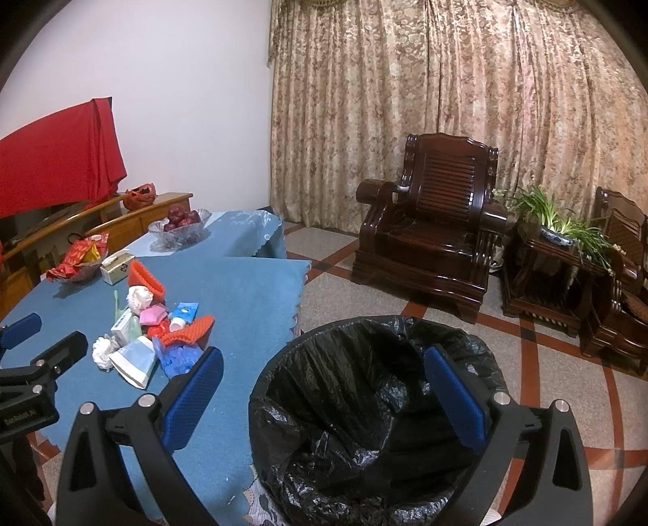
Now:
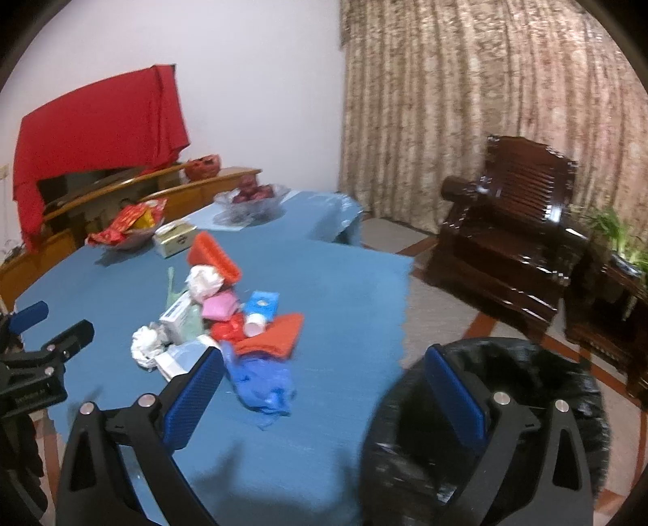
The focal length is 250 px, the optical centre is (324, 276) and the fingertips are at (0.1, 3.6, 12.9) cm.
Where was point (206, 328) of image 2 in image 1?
[144, 332]
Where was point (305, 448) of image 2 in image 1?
[221, 411]
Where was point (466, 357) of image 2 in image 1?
[343, 334]
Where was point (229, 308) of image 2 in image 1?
[159, 316]
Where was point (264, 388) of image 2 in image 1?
[180, 365]
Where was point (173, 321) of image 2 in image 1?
[120, 329]
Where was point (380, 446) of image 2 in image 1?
[256, 398]
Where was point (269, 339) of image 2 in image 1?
[184, 332]
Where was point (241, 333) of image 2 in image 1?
[167, 332]
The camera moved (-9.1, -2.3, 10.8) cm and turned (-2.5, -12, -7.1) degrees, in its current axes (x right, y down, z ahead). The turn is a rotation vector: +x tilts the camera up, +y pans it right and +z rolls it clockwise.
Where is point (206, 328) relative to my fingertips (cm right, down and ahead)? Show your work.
Match in image 1: (144, 332)
Lens distortion: too large to triangulate
Estimated depth: about 32.3 cm
Right of the camera: about -16.8 cm
Down from the camera: about 7.5 cm
Offset = (right, down, depth) - fingertips = (-16.8, 7.5, 32.3) - (0.1, 3.6, 12.9) = (-16.9, 3.9, 19.4) cm
Is that point where the fingertips would close? no
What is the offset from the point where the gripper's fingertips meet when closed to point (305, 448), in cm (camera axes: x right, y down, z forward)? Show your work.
Match in image 1: (221, 411)
Lens distortion: too large to triangulate
Estimated depth: about 21.4 cm
Right of the camera: about -1.9 cm
Down from the camera: about 17.9 cm
Offset = (right, down, depth) - fingertips = (-1.9, 17.9, 21.4) - (0.1, 3.6, 12.9) = (-2.0, 14.3, 8.5) cm
Is that point where the fingertips would close? no
